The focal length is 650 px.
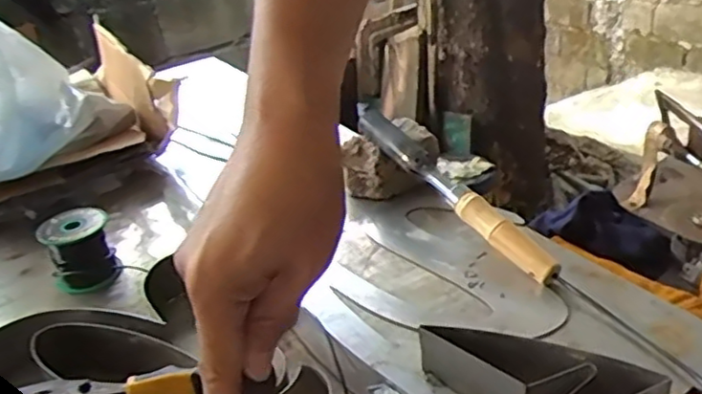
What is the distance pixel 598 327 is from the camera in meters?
0.561

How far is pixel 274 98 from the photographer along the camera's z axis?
0.304 m

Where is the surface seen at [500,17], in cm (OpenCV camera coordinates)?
(39.2, -47.0, 169.9)

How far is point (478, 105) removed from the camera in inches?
68.47

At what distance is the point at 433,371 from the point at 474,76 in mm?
1298

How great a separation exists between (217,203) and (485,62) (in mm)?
1510

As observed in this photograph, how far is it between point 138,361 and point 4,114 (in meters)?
0.374

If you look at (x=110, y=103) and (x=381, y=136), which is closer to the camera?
(x=381, y=136)

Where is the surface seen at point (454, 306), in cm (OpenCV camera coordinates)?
(9.7, 10.2, 60.7)

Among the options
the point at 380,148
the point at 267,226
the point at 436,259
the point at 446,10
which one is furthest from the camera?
the point at 446,10

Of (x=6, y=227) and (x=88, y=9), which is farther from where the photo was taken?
(x=88, y=9)

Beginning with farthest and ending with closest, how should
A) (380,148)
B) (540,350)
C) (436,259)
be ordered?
(380,148) → (436,259) → (540,350)

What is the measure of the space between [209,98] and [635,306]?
0.970 meters

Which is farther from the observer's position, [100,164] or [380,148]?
[100,164]

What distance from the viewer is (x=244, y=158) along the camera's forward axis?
30.7cm

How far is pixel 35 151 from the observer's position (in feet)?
2.678

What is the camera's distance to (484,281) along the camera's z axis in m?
0.629

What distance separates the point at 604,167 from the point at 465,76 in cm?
67.1

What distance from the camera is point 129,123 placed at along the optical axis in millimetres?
980

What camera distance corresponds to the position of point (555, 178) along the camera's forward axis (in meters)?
1.973

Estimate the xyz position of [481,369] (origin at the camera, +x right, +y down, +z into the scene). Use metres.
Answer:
(0.097, 0.128, 0.480)

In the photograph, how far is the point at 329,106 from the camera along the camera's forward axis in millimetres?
312

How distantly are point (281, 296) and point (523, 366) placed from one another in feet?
0.764
